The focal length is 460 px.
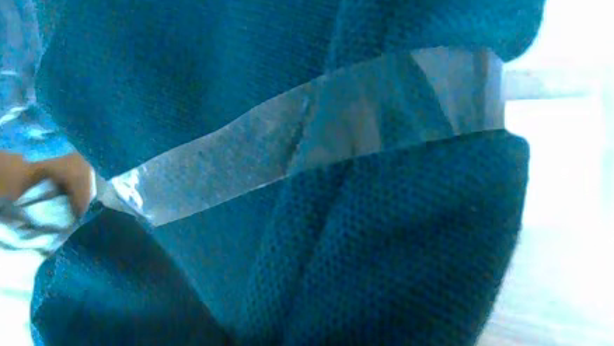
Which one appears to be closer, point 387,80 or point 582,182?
point 387,80

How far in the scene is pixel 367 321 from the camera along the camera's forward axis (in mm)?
80

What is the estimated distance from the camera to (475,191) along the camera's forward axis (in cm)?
8.6

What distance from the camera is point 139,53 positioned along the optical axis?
0.117 metres

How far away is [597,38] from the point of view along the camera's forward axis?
0.256 metres

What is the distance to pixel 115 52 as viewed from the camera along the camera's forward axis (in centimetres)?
11.9

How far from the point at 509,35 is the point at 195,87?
7.5 centimetres

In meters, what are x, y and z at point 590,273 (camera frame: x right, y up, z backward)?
(0.162, -0.057, -0.269)

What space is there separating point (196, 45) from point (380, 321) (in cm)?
7.6

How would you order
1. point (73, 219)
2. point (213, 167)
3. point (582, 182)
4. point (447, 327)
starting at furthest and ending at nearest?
point (73, 219) > point (582, 182) > point (213, 167) > point (447, 327)

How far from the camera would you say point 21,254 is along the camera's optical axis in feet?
1.446

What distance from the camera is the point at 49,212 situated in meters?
0.459

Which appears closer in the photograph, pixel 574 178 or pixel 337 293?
pixel 337 293

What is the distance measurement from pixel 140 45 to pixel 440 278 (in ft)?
0.303

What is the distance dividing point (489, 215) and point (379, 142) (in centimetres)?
2.4

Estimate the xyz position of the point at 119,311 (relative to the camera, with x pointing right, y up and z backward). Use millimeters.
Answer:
(-46, -34, -112)

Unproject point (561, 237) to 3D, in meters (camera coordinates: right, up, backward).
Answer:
(0.149, -0.037, -0.274)

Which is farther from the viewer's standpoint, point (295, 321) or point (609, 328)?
point (609, 328)

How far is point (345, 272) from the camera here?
8.2 centimetres

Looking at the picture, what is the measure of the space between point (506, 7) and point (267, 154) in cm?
6.2

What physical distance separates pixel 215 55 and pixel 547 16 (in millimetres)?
235

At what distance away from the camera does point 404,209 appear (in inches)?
3.26

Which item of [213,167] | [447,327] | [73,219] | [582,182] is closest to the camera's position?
[447,327]
